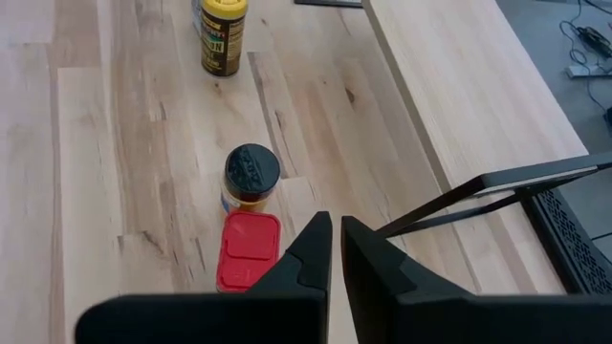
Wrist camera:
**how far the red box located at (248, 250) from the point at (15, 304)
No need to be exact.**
Approx. 21 centimeters.

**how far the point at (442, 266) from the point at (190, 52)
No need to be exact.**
Approx. 43 centimeters.

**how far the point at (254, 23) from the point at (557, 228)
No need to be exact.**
Approx. 54 centimeters.

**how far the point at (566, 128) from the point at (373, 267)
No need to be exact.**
Approx. 38 centimeters.

